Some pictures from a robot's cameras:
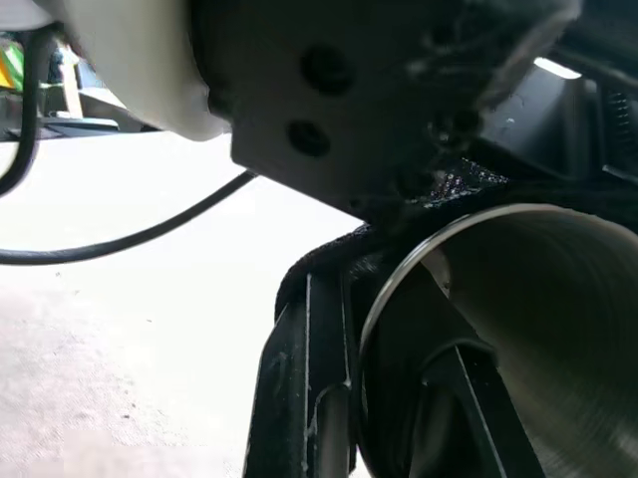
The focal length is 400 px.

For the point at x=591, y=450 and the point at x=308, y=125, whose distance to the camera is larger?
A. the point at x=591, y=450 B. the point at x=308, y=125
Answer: A
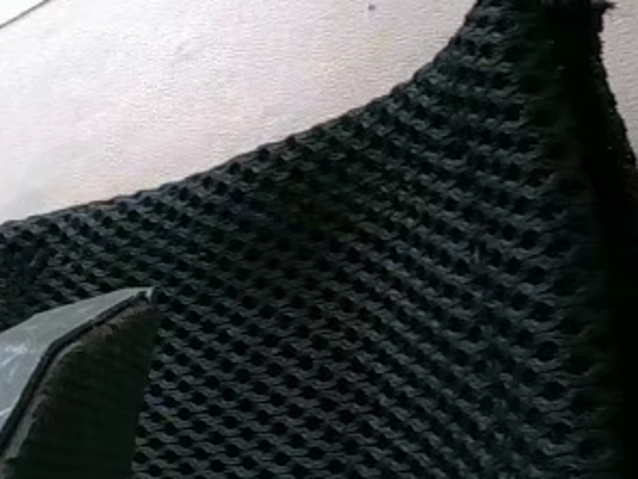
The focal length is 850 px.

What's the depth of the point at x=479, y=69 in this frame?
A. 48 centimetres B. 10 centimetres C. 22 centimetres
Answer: B
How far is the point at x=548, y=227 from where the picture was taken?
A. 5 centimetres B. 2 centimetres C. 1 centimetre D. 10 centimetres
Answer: D
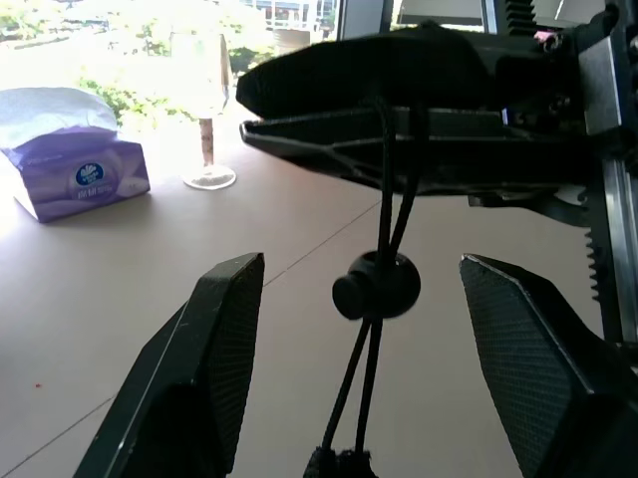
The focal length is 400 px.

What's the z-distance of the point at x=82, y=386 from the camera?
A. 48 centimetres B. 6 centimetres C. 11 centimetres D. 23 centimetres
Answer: D
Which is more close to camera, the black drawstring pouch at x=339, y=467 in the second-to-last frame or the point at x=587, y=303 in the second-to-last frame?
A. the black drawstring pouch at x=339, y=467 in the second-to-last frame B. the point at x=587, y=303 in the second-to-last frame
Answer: B
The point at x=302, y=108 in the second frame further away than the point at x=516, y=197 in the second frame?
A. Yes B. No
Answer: A
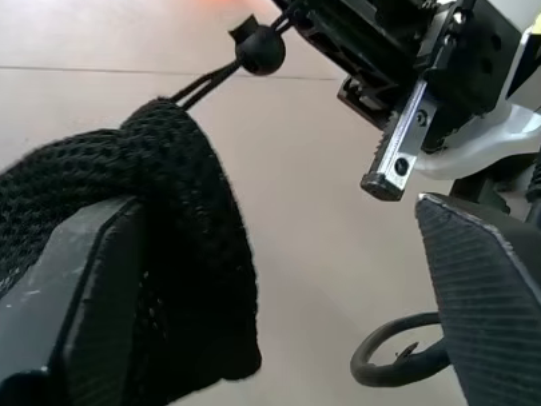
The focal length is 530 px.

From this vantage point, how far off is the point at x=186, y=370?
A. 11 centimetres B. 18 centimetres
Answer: A
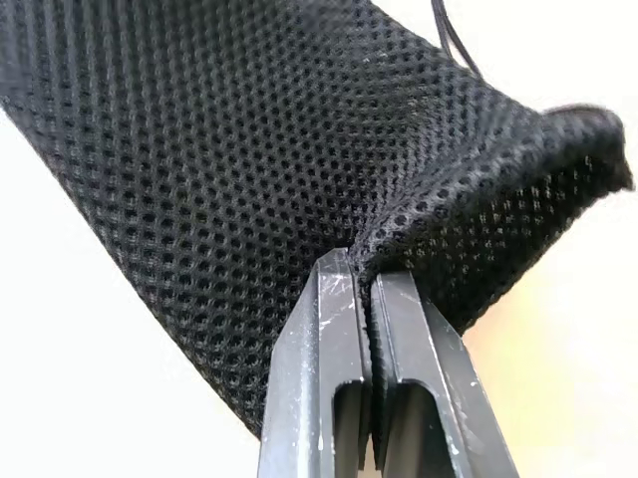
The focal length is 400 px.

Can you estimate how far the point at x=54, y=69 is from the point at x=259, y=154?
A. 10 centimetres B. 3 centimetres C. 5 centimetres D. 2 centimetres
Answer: C
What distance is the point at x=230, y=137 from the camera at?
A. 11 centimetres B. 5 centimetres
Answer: A
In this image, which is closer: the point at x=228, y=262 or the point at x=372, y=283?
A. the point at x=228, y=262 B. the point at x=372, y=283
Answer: B
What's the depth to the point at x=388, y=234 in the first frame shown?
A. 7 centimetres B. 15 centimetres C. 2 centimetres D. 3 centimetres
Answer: A
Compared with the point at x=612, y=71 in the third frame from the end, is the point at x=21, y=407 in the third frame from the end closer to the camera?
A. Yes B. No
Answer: B
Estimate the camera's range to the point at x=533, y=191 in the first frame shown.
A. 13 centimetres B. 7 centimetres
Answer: B
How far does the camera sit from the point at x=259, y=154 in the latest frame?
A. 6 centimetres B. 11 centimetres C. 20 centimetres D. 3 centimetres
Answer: B
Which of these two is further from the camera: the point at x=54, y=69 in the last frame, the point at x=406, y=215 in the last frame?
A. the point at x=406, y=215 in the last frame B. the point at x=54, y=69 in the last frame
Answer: B
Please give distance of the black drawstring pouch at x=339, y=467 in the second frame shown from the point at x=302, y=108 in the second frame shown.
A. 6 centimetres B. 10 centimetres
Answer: A
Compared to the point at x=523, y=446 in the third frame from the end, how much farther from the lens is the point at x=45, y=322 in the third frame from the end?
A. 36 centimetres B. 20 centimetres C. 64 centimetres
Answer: B
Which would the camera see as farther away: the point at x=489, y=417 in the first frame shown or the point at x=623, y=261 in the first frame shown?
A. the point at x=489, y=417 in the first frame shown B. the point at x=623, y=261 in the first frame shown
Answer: B
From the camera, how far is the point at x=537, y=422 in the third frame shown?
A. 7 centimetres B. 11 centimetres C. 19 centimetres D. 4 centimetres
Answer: A
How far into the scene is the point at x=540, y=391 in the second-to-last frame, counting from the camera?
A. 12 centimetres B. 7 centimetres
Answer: B
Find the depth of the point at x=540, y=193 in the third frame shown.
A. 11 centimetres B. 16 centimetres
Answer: A
